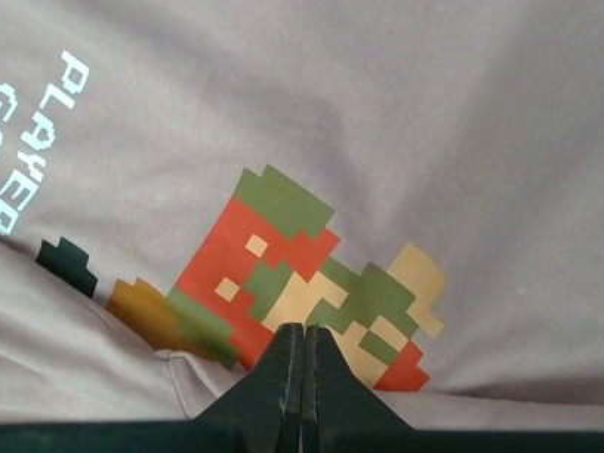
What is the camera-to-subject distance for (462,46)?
0.607 feet

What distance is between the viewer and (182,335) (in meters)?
0.222

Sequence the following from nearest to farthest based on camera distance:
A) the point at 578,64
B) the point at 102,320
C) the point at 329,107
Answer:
the point at 578,64
the point at 329,107
the point at 102,320

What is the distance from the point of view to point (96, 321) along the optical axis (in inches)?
8.61

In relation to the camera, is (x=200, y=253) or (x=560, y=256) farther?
(x=200, y=253)

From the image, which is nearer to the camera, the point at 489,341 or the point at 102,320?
the point at 489,341

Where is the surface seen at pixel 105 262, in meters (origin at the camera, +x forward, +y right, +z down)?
(0.227, -0.076, 0.014)

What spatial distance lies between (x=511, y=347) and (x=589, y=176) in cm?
6.0

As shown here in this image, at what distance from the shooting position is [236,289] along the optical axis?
0.708 feet

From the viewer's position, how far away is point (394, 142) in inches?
7.66

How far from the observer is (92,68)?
0.219 meters

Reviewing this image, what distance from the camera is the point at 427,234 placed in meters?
0.196

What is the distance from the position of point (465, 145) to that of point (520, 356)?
72mm

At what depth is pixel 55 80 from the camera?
0.224 m

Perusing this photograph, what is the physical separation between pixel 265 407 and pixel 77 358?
156 millimetres

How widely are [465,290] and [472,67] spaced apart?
0.237 ft

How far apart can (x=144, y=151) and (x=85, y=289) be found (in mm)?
61

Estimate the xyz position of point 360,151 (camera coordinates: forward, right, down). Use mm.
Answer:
(198, 20, -25)

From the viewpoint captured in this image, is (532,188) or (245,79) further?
(245,79)

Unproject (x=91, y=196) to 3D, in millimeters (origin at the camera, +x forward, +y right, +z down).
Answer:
(226, -81, -11)

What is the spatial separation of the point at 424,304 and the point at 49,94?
0.160 meters

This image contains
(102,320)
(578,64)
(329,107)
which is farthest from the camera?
(102,320)

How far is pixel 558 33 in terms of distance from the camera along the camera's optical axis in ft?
0.578
